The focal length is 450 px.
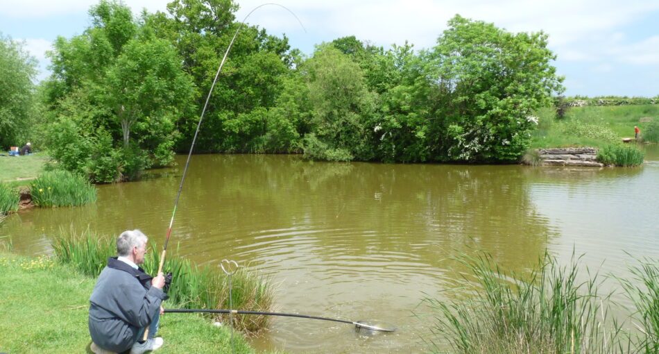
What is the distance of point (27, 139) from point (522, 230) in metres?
33.3

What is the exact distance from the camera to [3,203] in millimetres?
12844

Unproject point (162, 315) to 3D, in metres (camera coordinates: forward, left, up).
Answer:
(5.61, 2.10, -1.74)

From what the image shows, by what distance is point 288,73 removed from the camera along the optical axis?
150 ft

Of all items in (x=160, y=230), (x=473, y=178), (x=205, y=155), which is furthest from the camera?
(x=205, y=155)

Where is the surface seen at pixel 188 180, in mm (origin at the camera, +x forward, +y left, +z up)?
(23406, 7425, -164)

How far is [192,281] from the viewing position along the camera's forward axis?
20.0 feet

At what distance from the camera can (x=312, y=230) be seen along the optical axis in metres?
12.2

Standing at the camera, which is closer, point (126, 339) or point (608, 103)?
point (126, 339)

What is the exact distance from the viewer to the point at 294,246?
10.7 meters

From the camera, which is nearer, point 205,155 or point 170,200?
point 170,200

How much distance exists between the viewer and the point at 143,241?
424 centimetres

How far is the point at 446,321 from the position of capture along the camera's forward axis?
21.4 ft

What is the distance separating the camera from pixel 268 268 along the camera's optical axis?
9109mm

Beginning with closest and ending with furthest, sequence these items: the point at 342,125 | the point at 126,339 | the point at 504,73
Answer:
the point at 126,339 < the point at 504,73 < the point at 342,125

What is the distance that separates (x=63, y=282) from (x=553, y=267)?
20.8ft

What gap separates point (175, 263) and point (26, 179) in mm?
13485

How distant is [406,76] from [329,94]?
586cm

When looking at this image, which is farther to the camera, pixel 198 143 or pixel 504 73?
pixel 198 143

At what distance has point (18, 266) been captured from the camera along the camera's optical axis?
7.30 m

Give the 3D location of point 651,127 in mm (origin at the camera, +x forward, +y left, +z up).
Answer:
(43531, -31519, 4852)

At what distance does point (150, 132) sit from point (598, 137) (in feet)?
96.7

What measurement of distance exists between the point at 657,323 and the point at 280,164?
1140 inches
